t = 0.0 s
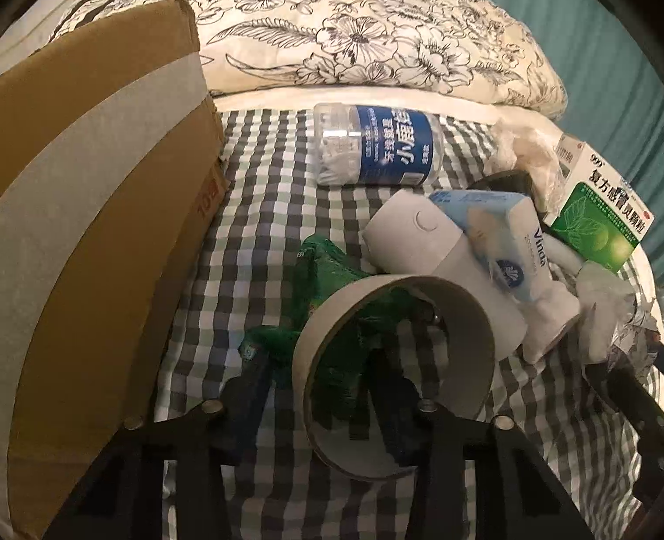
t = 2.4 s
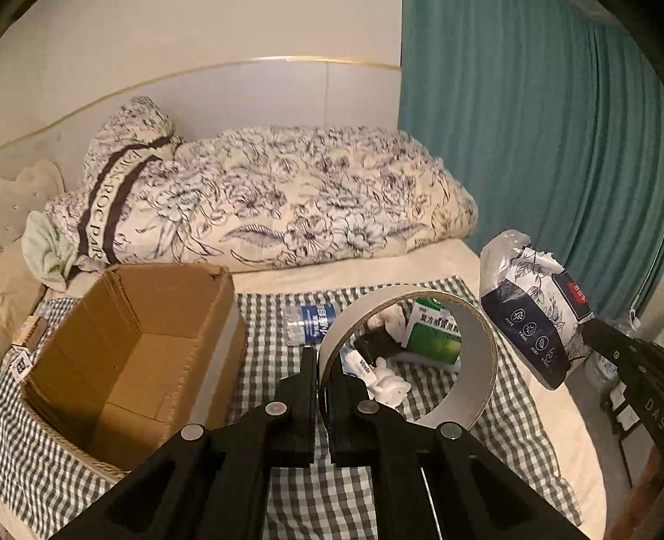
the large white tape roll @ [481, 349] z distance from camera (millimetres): 118
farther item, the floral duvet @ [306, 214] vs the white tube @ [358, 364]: floral duvet
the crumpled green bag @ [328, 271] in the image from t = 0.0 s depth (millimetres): 122
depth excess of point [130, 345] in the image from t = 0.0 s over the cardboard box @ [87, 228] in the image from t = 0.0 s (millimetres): 25
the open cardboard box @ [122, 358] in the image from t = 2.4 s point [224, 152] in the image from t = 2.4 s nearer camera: open cardboard box @ [122, 358] in the image from t = 2.4 s
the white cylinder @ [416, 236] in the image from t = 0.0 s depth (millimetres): 118
